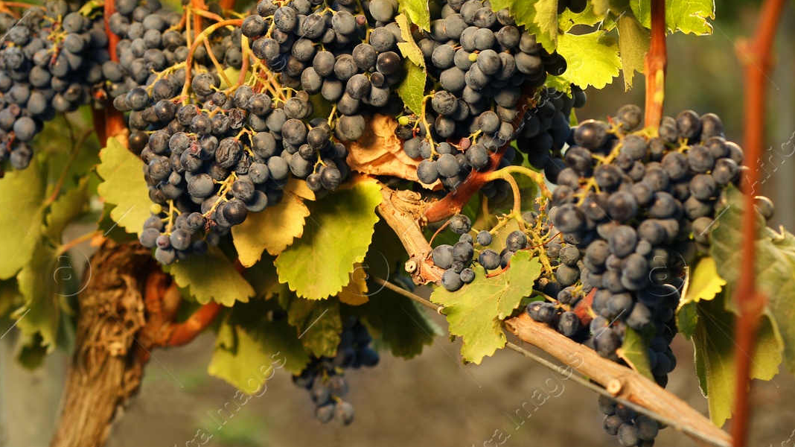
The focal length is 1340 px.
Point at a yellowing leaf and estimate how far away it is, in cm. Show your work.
Position in the image: (331, 241)
Endpoints: (296, 293), (374, 180)
Apparent size = sqrt((374 - 296)^2 + (293 - 180)^2) = 137 px
Actual size: about 10.7 cm
Distance from the camera = focal length * actual size / apparent size = 1340 * 10.7 / 137 = 104.7 cm
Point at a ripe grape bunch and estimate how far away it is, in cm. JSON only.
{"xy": [479, 88], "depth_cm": 95.5}
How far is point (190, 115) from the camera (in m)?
1.019
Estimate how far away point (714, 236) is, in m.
0.870
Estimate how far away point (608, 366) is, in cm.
90.5
